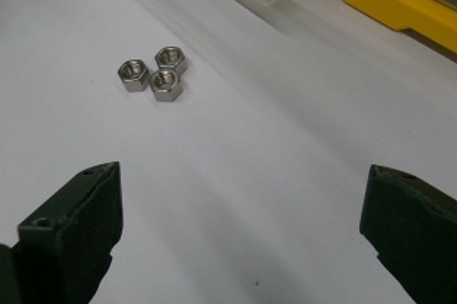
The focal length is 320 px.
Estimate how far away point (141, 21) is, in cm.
27.2
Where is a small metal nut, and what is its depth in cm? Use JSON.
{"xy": [165, 79], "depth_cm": 23.2}
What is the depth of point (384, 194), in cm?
8.6
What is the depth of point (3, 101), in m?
0.249
